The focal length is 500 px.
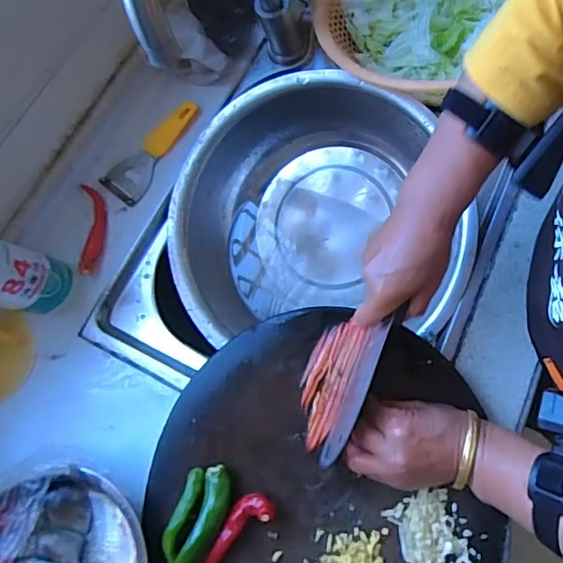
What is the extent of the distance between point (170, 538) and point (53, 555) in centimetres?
11.8

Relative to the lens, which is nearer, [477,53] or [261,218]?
[477,53]

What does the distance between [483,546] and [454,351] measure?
0.169 m

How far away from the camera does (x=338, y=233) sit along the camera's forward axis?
0.676m

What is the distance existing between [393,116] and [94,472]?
1.576 feet

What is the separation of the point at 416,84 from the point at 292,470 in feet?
1.353

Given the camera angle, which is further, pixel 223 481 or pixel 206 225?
pixel 206 225

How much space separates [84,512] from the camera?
572 millimetres

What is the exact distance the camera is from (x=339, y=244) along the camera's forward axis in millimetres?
675

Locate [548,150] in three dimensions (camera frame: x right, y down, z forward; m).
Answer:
(0.212, -0.103, 0.356)

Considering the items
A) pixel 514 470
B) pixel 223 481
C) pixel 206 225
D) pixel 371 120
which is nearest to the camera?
pixel 514 470

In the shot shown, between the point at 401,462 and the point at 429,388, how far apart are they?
0.084 metres

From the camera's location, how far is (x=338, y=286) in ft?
2.226

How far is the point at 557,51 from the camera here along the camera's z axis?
305mm

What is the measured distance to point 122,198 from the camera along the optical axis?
656 millimetres

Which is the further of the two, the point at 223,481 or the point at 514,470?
the point at 223,481

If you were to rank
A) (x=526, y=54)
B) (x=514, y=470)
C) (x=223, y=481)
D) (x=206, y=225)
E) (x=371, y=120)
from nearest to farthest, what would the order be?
(x=526, y=54) < (x=514, y=470) < (x=223, y=481) < (x=371, y=120) < (x=206, y=225)

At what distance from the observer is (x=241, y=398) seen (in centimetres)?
55.6

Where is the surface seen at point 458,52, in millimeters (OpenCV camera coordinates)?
(216, -281, 550)

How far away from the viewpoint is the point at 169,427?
566mm

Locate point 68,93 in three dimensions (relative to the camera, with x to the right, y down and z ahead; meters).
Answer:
(-0.245, -0.226, 0.612)

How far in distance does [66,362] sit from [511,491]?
477mm

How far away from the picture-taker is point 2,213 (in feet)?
1.985
